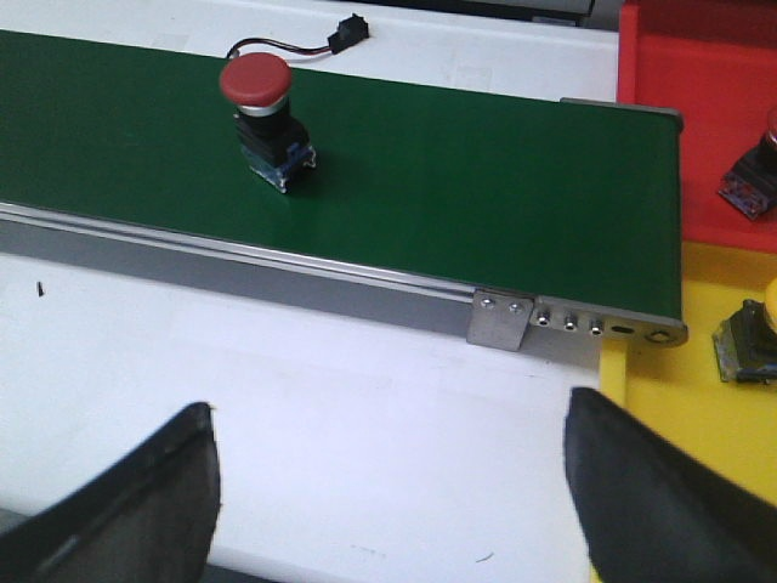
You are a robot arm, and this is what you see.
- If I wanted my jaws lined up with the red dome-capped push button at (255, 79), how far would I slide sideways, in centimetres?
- About 7.2 centimetres left.
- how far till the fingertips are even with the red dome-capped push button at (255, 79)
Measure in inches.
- Roughly 9.1 inches ahead of the tips.
